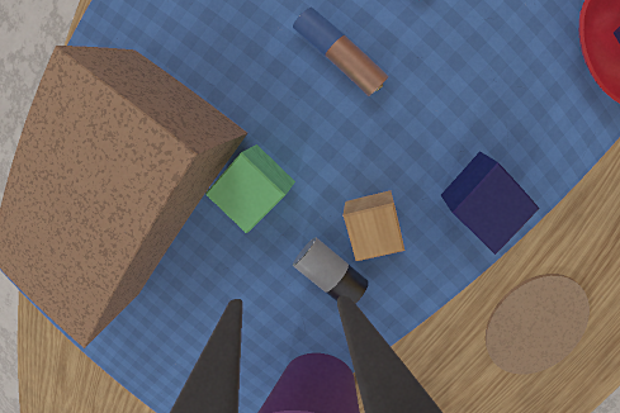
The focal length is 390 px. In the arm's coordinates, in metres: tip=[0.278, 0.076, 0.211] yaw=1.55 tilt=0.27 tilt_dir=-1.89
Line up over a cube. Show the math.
Cube: pixel (373, 226)
Spot straight below the gripper: (326, 199)
Error right in the image ~ 0.032 m
Error up in the image ~ -0.005 m
Image right, in the arm's axes = (cos(yaw), sin(yaw)) = (cos(1.55), sin(1.55)) = (0.021, 1.000)
Image up, in the arm's axes = (-sin(yaw), cos(yaw)) = (-1.000, 0.021)
Move = error right * image right + error up * image up = 0.032 * (0.021, 1.000) + (-0.005) * (-1.000, 0.021) = (0.006, 0.032) m
Goal = tip + move = (0.278, 0.076) + (0.006, 0.032) = (0.284, 0.108) m
Length of the move = sqrt(0.006**2 + 0.032**2) = 0.033 m
Lined up before the move (within 0.02 m)? 0.033 >= 0.02, so no
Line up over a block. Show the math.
Block: pixel (250, 188)
Spot straight below the gripper: (326, 199)
Error right in the image ~ -0.044 m
Error up in the image ~ 0.015 m
Image right, in the arm's axes = (cos(yaw), sin(yaw)) = (cos(1.55), sin(1.55)) = (0.021, 1.000)
Image up, in the arm's axes = (-sin(yaw), cos(yaw)) = (-1.000, 0.021)
Move = error right * image right + error up * image up = -0.044 * (0.021, 1.000) + 0.015 * (-1.000, 0.021) = (-0.016, -0.044) m
Goal = tip + move = (0.278, 0.076) + (-0.016, -0.044) = (0.262, 0.032) m
Length of the move = sqrt((-0.016)**2 + (-0.044)**2) = 0.047 m
Lined up before the move (within 0.02 m)? 0.047 >= 0.02, so no
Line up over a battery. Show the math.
Battery: pixel (330, 271)
Spot straight below the gripper: (326, 199)
Error right in the image ~ 0.006 m
Error up in the image ~ -0.043 m
Image right, in the arm's axes = (cos(yaw), sin(yaw)) = (cos(1.55), sin(1.55)) = (0.021, 1.000)
Image up, in the arm's axes = (-sin(yaw), cos(yaw)) = (-1.000, 0.021)
Move = error right * image right + error up * image up = 0.006 * (0.021, 1.000) + (-0.043) * (-1.000, 0.021) = (0.043, 0.005) m
Goal = tip + move = (0.278, 0.076) + (0.043, 0.005) = (0.321, 0.081) m
Length of the move = sqrt(0.043**2 + 0.005**2) = 0.043 m
Lined up before the move (within 0.02 m)? 0.043 >= 0.02, so no
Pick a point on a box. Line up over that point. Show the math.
Box: pixel (104, 183)
Spot straight below the gripper: (326, 199)
Error right in the image ~ -0.114 m
Error up in the image ~ 0.030 m
Image right, in the arm's axes = (cos(yaw), sin(yaw)) = (cos(1.55), sin(1.55)) = (0.021, 1.000)
Image up, in the arm's axes = (-sin(yaw), cos(yaw)) = (-1.000, 0.021)
Move = error right * image right + error up * image up = -0.114 * (0.021, 1.000) + 0.030 * (-1.000, 0.021) = (-0.032, -0.113) m
Goal = tip + move = (0.278, 0.076) + (-0.032, -0.113) = (0.246, -0.037) m
Length of the move = sqrt((-0.032)**2 + (-0.113)**2) = 0.117 m
Lined up before the move (within 0.02 m)? 0.117 >= 0.02, so no
